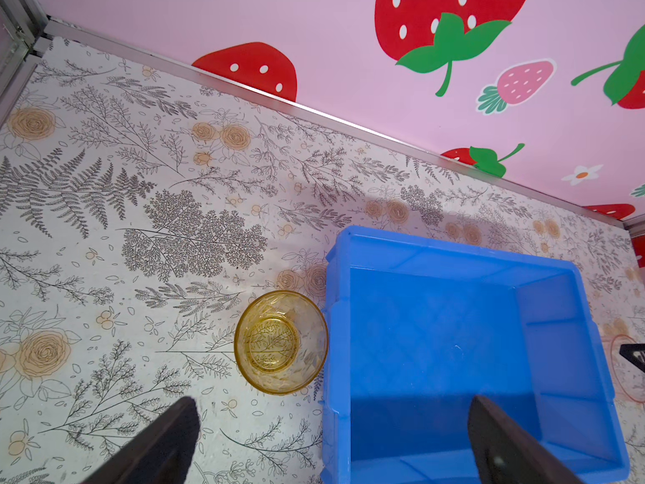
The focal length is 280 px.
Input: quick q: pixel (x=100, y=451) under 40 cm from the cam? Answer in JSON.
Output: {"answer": true}
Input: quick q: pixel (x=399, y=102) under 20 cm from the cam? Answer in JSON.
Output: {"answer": false}
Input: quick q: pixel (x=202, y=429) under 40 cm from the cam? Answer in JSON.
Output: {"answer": true}
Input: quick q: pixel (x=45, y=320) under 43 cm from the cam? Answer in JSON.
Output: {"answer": true}
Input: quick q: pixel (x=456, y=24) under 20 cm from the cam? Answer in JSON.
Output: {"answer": false}
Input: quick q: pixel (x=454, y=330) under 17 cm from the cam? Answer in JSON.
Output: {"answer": false}
